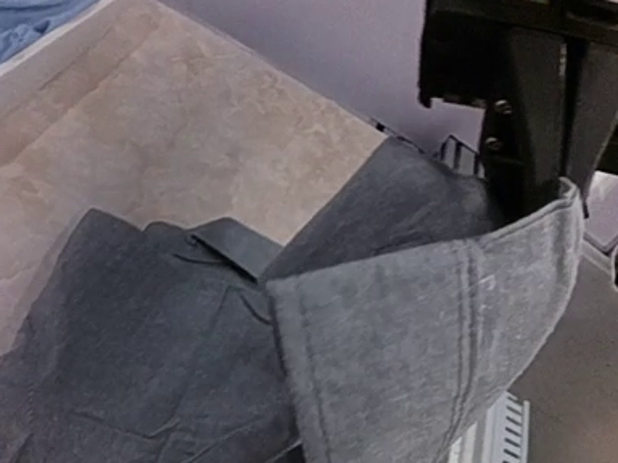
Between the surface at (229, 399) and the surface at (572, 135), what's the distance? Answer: 24.3 centimeters
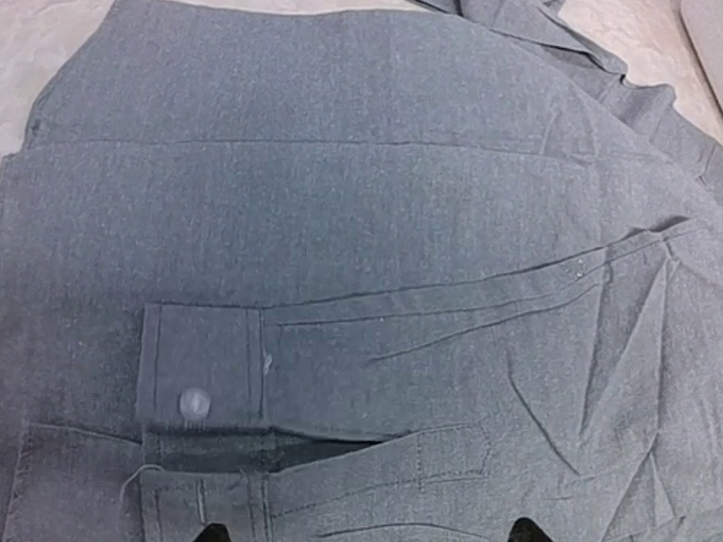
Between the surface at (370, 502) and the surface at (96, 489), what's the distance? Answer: 11.8 centimeters
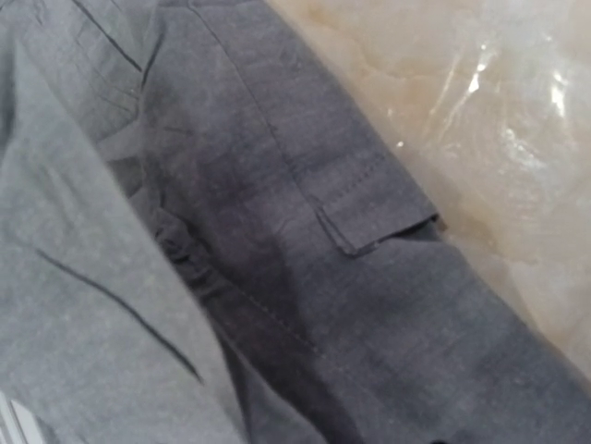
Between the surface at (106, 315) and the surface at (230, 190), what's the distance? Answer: 6.2 centimeters
